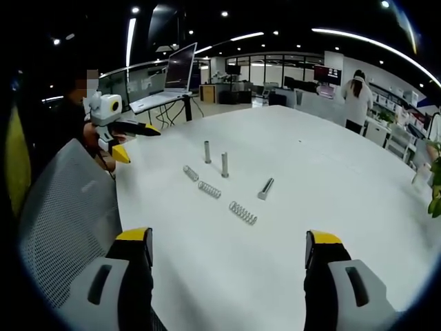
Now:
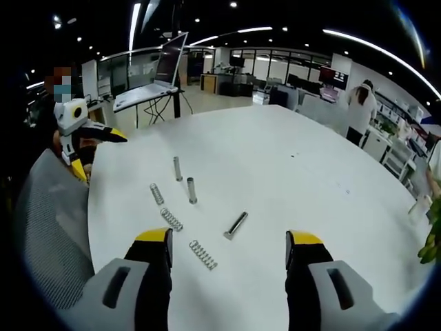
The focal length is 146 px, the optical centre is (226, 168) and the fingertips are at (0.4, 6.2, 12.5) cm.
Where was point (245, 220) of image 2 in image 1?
[272, 185]
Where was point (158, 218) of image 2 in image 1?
[196, 191]
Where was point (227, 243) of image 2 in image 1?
[261, 201]
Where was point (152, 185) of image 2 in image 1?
[185, 167]
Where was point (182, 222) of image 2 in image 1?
[219, 191]
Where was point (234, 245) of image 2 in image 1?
[268, 203]
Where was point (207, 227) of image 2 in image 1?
[242, 192]
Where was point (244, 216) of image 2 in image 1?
[271, 181]
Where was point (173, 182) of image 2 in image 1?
[203, 164]
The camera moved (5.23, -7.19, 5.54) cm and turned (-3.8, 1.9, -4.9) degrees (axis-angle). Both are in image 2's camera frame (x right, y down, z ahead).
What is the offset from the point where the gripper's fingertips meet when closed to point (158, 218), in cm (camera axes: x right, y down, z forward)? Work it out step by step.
In image 1: (196, 191)
Lens distortion: too large to triangulate
Depth: about 24.0 cm
Right of the camera: about -12.5 cm
Down from the camera: about 9.3 cm
From the fingertips = (right, down, depth) - fingertips = (-12.5, 9.3, 24.0) - (0.4, 6.2, 12.5) = (-12.9, 3.1, 11.5) cm
Between the fingers? no
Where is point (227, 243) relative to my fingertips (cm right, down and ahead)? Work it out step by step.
In image 1: (261, 201)
Lens distortion: too large to triangulate
Depth: about 21.7 cm
Right of the camera: about 0.2 cm
Down from the camera: about 12.2 cm
From the fingertips = (right, down, depth) - fingertips = (0.2, 12.2, 21.7) - (0.4, 6.2, 12.5) = (-0.2, 6.0, 9.2) cm
Between the fingers? no
